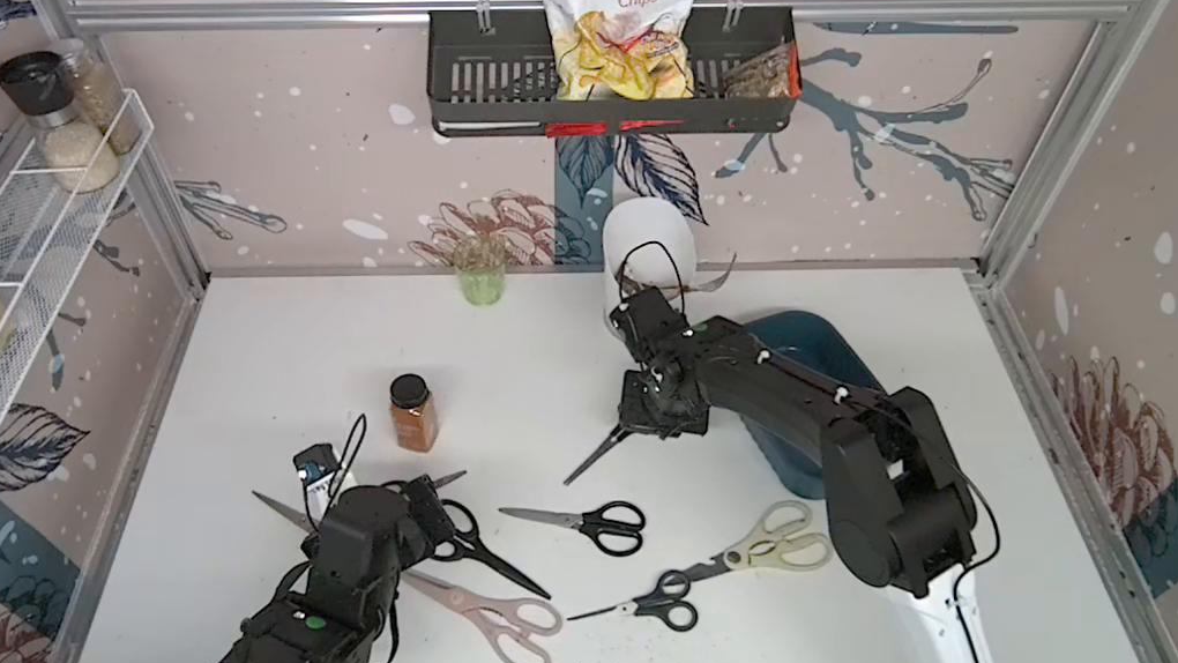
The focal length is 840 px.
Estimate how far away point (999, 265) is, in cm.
123.5
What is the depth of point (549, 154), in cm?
114.6
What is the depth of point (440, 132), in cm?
92.5
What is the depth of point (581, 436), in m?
1.038
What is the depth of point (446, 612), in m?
0.904
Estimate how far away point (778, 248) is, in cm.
125.5
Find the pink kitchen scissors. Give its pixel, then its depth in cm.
(512, 627), 89.4 cm
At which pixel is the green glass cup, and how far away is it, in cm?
(483, 276), 112.9 cm
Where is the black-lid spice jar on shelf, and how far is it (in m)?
(77, 157), 0.841 m
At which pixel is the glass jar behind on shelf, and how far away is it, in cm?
(120, 123), 88.2 cm
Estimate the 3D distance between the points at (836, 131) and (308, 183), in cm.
72.4
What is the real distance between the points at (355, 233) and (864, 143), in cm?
73.1
